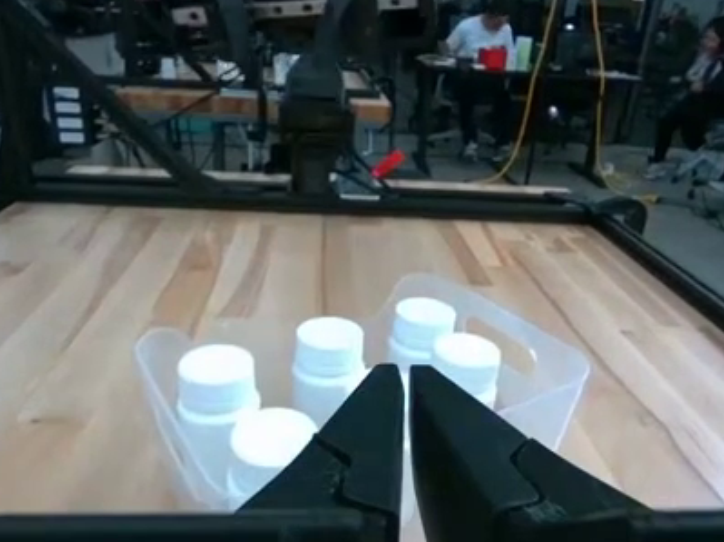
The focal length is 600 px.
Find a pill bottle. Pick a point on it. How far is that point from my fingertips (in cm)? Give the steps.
Where the fingertips would meet: at (419, 398), depth: about 10.9 cm
Pill bottle: at (274, 432), depth: about 24.1 cm
Ahead = object depth - fingertip depth = 24.1 - 10.9 = 13.2 cm
Right of the fingertips: about -4.6 cm
Down from the fingertips: about 3.6 cm
Straight-line distance = sqrt(ahead^2 + right^2 + down^2) = sqrt(13.2^2 + (-4.6)^2 + 3.6^2) = 14.4 cm
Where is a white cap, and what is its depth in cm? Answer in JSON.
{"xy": [216, 365], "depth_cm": 27.5}
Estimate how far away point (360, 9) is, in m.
0.393
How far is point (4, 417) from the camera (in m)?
0.355
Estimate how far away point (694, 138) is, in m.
4.089
